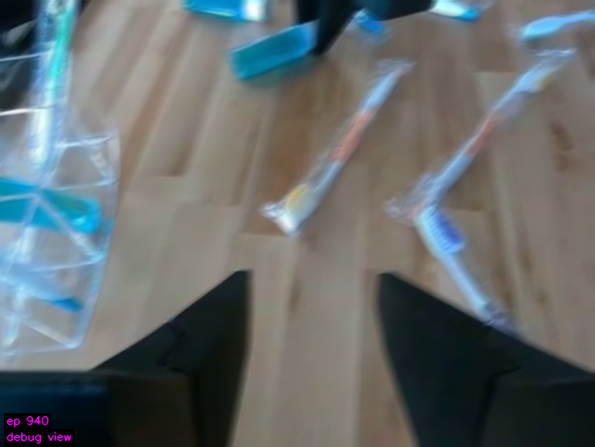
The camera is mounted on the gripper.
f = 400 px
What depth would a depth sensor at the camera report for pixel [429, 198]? 0.269 m or so.
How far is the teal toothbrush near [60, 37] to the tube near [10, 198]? It comes to 0.108 m.
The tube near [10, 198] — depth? I'd estimate 0.220 m.
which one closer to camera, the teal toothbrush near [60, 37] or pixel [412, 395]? Should be pixel [412, 395].
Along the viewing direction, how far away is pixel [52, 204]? 0.245 m from the camera.
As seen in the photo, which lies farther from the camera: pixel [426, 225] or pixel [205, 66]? It's pixel [205, 66].
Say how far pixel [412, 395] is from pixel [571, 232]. Looks like 0.231 m.
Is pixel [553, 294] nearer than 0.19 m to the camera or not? Nope.
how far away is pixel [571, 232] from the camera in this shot Roughly 0.260 m.
